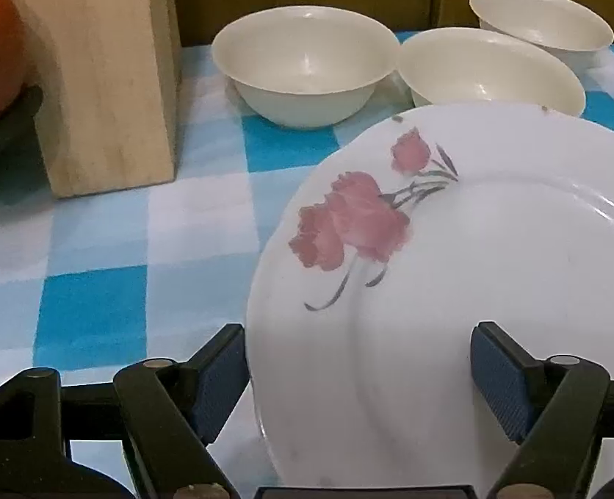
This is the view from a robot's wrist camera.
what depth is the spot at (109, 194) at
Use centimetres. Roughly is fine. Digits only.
30
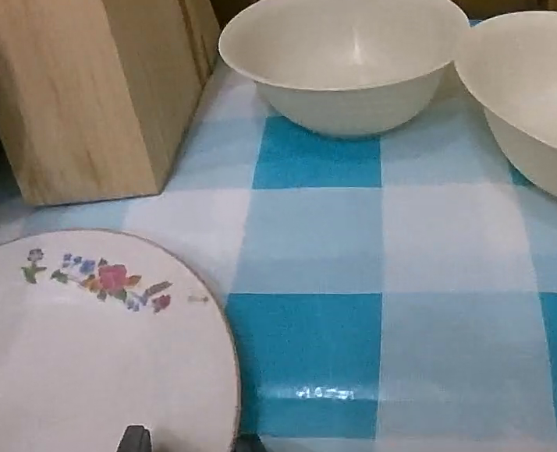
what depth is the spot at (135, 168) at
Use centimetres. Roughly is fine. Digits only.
25
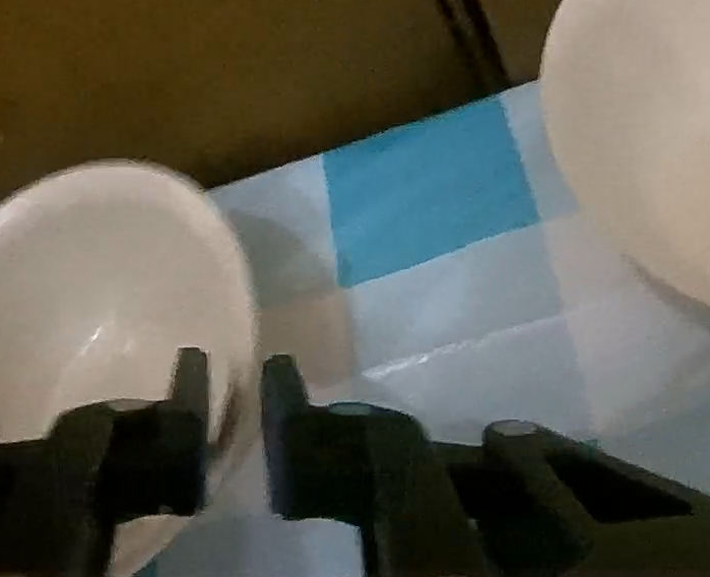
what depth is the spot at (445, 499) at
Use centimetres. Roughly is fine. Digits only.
8
